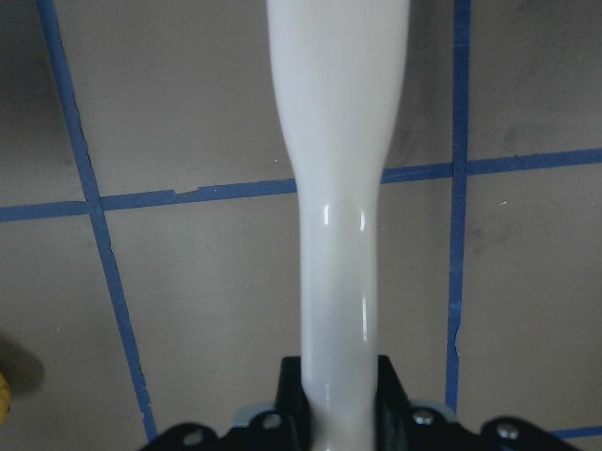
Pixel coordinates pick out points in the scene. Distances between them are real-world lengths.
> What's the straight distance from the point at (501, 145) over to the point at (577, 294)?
approx. 13.5 cm
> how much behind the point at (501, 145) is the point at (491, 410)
approx. 7.2 cm
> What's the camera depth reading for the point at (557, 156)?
approx. 29.1 cm
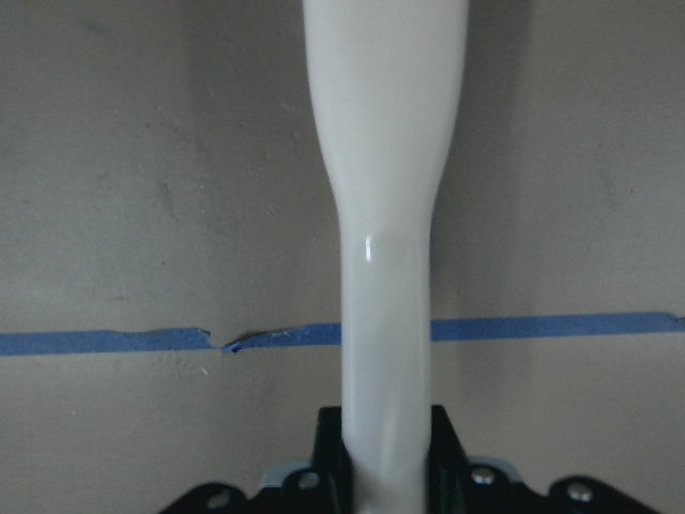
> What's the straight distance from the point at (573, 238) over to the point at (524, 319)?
approx. 3.8 cm
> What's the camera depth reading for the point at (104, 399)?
approx. 20.8 cm
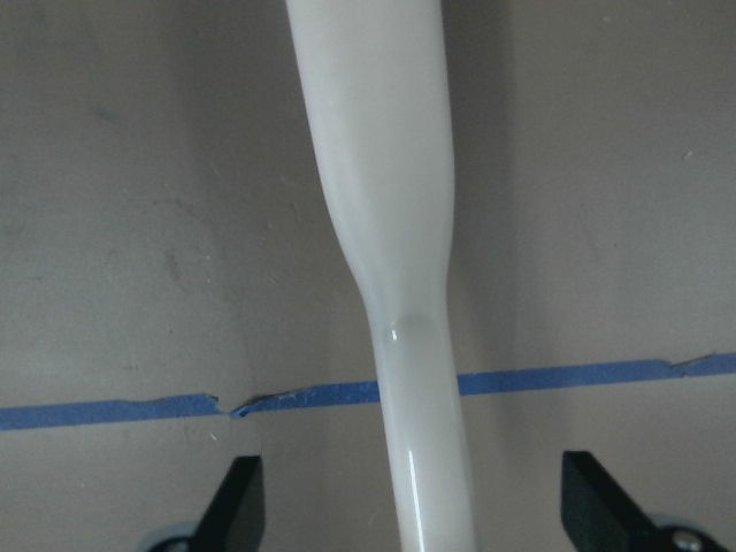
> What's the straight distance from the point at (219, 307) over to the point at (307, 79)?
approx. 10.3 cm
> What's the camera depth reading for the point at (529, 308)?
approx. 21.7 cm
